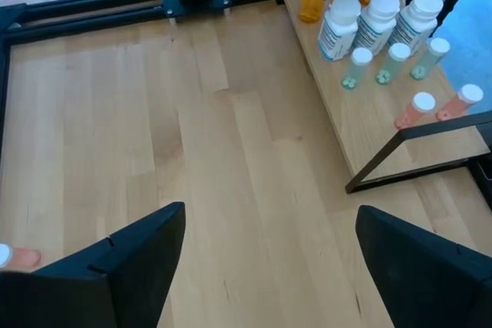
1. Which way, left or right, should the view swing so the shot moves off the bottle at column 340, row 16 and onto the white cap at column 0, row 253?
left
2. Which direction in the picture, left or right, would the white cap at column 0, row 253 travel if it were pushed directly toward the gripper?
right
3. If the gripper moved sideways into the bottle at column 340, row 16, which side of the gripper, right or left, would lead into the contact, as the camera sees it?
right
